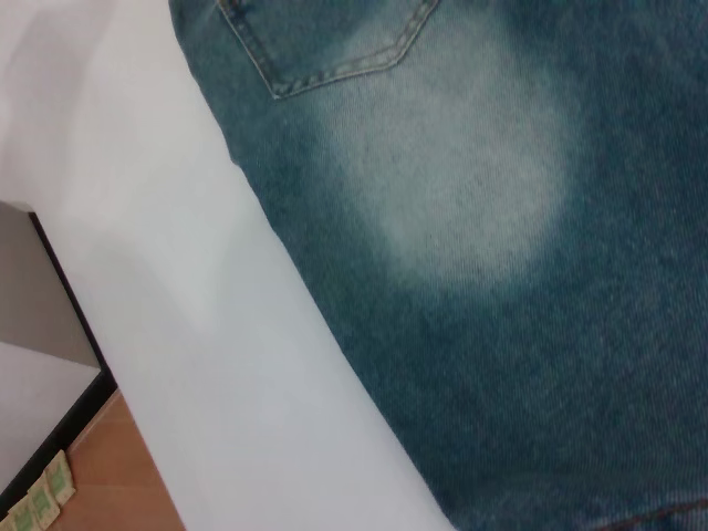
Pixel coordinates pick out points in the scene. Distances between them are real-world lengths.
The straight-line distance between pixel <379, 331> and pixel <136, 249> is 17.2 centimetres.
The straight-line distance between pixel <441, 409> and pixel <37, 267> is 164.3 centimetres.
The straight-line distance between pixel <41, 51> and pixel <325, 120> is 32.3 centimetres.
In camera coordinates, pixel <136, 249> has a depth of 37.1 centimetres.
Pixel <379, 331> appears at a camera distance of 26.5 centimetres.
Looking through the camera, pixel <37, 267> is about 166.0 centimetres away.
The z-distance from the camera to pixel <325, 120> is 32.1 centimetres.
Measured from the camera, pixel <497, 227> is 25.5 centimetres away.
